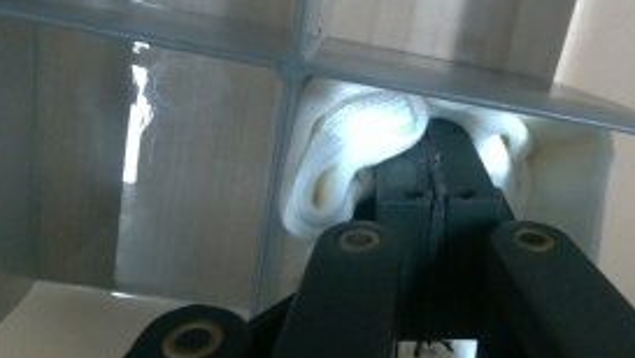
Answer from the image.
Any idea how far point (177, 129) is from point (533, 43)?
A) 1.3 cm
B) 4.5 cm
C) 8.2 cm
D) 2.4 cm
C

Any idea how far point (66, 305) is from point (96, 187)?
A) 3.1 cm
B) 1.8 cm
A

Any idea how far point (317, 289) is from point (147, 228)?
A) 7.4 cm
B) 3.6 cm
A

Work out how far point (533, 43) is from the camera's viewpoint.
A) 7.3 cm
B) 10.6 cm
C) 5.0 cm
B

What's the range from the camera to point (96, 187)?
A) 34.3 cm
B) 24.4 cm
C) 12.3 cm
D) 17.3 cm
C

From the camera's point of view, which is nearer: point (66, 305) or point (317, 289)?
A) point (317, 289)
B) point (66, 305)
A

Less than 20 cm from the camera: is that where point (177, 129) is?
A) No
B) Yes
B

